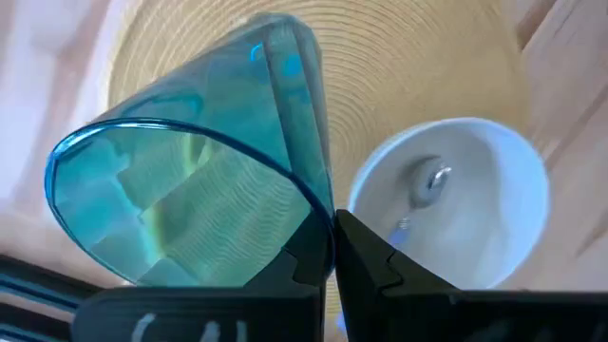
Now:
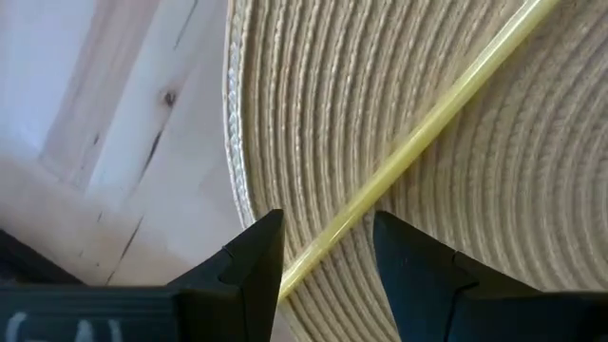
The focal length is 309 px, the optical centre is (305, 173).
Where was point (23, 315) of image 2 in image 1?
on the gripper
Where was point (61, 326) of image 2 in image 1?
on the gripper
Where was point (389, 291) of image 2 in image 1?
on the gripper
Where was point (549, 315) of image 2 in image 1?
on the gripper
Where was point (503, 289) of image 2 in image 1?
on the gripper
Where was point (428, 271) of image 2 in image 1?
on the gripper
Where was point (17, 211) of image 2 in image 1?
out of view
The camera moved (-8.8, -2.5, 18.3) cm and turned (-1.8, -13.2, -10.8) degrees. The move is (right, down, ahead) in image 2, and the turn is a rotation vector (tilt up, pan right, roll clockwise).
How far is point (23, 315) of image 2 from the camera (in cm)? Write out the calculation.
In image 1: it moves with the camera, so can't triangulate
Estimated depth ~ 3.5 cm
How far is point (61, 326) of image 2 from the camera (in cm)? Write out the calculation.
In image 1: it moves with the camera, so can't triangulate
Estimated depth ~ 3.6 cm
